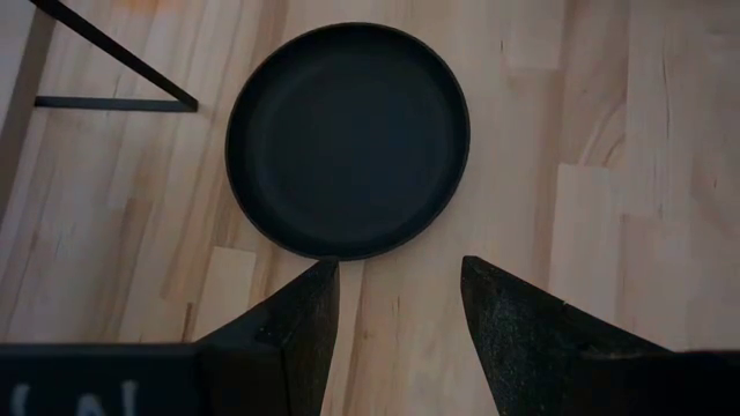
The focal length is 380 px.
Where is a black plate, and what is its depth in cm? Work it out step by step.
Pixel: (348, 140)
Edges: (227, 141), (468, 141)
Size in the image = 468 − 227 = 241 px
Real size ≈ 19.4 cm
Distance from the camera = focal length × real size / size in the image = 380 × 19.4 / 241 = 30.6 cm
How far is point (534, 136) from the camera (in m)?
0.30
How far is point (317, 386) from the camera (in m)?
0.08
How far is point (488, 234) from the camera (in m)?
0.29
